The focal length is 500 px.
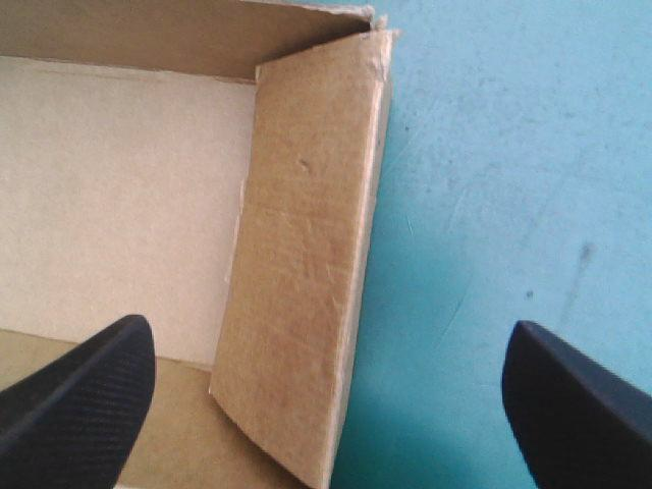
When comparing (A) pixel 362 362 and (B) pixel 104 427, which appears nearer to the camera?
(B) pixel 104 427

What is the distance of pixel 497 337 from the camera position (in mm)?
281

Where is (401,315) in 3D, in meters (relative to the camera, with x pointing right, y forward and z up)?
(0.044, 0.289, -0.054)

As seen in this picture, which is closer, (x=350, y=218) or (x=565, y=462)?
(x=565, y=462)

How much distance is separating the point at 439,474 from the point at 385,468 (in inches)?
1.18

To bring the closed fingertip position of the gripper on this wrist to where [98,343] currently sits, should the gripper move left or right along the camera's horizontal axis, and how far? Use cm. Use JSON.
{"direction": "left", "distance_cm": 4.7}

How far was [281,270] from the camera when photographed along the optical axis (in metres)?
0.218

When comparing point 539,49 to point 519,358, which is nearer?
point 519,358

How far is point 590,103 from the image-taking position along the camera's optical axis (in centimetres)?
27.5

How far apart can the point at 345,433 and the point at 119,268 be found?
0.169 meters

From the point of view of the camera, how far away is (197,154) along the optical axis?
0.308 m

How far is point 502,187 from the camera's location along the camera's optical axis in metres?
0.281

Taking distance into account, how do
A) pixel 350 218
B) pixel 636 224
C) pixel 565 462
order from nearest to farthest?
1. pixel 565 462
2. pixel 350 218
3. pixel 636 224

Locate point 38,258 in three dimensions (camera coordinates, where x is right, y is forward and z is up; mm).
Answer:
(-182, 323, -24)

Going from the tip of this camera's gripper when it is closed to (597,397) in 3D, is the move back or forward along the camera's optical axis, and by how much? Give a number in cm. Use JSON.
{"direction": "back", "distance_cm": 3.7}

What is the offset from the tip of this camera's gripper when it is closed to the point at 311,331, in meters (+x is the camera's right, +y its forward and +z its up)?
(-0.006, 0.074, -0.011)

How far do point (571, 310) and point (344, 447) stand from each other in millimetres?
148

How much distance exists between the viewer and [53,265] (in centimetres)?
32.1

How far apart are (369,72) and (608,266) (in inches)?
7.11

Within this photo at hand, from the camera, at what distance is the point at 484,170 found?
0.283 metres

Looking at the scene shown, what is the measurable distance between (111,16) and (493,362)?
0.865ft

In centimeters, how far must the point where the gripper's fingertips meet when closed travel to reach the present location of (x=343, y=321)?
6.1

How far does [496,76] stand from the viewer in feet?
0.927

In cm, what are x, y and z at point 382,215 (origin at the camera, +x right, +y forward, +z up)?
(3.4, 29.1, 0.3)

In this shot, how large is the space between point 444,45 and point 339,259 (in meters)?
0.164

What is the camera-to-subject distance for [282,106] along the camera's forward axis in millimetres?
232

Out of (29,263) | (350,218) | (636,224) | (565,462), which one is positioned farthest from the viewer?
(29,263)
